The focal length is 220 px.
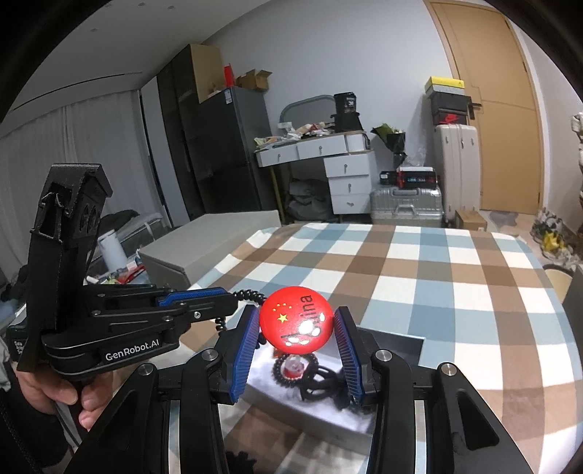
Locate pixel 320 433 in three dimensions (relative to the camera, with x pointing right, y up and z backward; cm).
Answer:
(1.8, -14.4, -13.7)

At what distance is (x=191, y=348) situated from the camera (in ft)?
0.93

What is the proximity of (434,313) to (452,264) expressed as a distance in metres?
0.14

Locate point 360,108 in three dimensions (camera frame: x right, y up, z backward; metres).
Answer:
(0.549, 1.286, -1.640)

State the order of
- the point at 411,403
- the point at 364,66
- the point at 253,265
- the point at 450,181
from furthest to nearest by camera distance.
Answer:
the point at 364,66 > the point at 450,181 > the point at 253,265 > the point at 411,403

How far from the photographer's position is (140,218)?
1.66 metres

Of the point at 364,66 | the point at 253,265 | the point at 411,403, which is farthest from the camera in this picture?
the point at 364,66

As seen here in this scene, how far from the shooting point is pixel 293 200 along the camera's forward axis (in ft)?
6.63

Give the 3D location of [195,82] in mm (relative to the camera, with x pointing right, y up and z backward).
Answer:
(-1089, 1812, -1688)

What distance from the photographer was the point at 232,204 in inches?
86.85

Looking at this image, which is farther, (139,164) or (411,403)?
(139,164)

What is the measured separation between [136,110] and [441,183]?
12.436 feet

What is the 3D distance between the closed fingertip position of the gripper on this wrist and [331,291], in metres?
0.23

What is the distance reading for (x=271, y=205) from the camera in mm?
2145

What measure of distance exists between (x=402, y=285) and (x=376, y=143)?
1.76 m

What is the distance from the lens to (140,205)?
262.1 centimetres

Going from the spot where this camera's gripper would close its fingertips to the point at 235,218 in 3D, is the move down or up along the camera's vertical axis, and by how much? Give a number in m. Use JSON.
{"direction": "up", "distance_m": 0.155}

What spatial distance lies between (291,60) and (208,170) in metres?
1.48

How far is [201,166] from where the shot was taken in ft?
7.30

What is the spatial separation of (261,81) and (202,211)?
1690mm

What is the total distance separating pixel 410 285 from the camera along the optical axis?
1.046ft

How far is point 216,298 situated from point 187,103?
2.71 m

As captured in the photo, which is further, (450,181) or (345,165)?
(345,165)

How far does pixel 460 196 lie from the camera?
3.941ft

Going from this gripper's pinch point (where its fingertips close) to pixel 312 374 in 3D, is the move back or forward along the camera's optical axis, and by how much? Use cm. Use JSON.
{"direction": "forward", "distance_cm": 4.6}

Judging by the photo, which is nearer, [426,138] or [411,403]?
[411,403]

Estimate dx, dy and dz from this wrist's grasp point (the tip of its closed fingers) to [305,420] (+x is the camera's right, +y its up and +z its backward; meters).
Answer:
(0.005, -0.087, -0.004)
